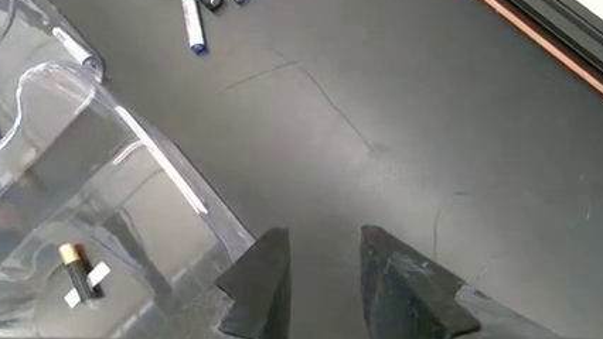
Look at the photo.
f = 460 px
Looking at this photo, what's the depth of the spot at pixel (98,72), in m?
About 0.347 m
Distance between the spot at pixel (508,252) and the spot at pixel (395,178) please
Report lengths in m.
About 0.079 m
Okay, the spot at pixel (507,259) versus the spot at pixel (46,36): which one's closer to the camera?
The spot at pixel (507,259)
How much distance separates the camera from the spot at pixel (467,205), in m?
About 0.288 m
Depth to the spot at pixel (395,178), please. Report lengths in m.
About 0.298 m
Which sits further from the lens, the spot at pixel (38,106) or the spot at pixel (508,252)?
The spot at pixel (38,106)
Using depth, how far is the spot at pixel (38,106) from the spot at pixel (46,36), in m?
About 0.061 m
